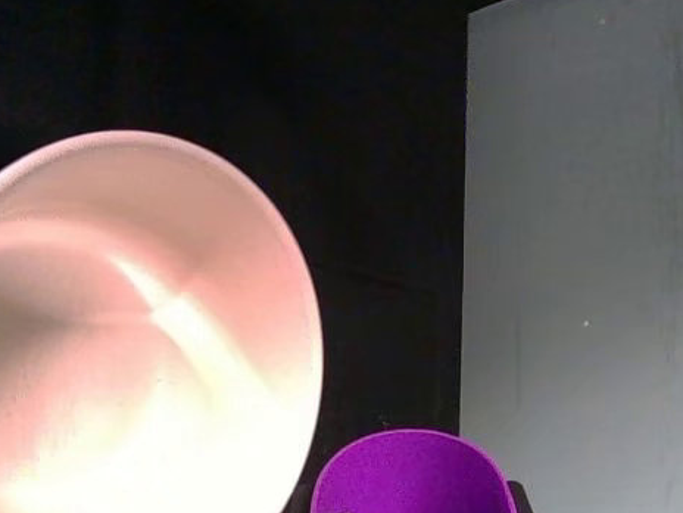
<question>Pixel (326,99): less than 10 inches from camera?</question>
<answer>no</answer>
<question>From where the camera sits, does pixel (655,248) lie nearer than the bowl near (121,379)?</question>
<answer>no</answer>
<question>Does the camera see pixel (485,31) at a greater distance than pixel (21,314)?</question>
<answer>yes</answer>
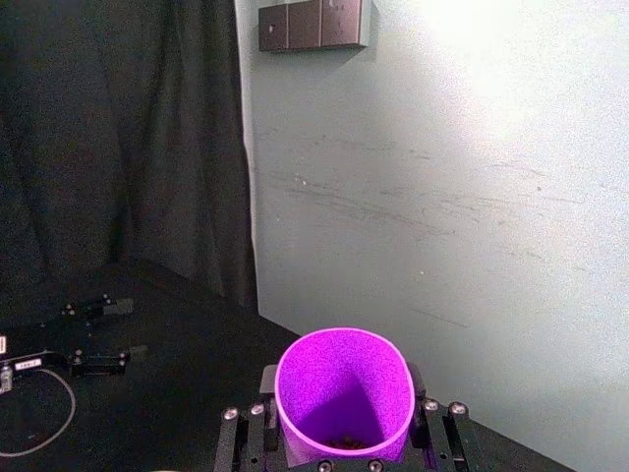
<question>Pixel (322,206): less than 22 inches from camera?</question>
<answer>no</answer>
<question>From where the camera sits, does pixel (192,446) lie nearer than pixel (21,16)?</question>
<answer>yes</answer>
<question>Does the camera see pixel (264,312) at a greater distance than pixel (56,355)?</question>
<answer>yes</answer>
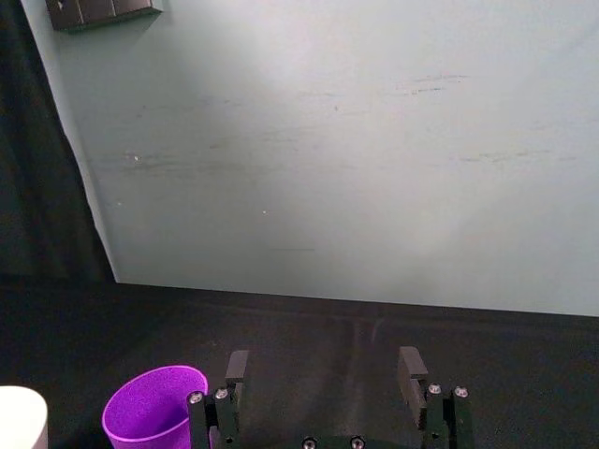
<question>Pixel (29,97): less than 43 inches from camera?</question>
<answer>yes</answer>
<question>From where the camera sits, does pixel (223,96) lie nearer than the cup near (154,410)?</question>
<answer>no</answer>
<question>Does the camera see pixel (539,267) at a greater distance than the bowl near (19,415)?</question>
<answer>yes</answer>
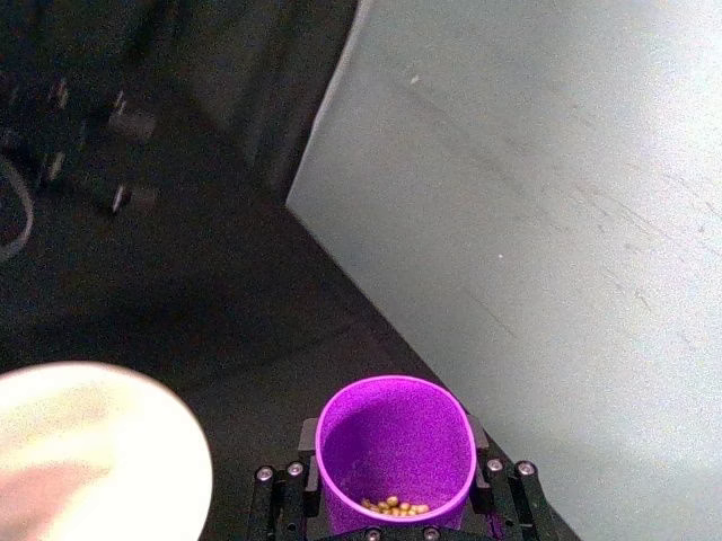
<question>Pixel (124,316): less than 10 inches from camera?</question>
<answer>no</answer>
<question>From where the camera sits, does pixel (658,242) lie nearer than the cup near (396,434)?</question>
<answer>no</answer>
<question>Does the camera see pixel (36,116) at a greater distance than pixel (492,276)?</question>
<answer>no</answer>
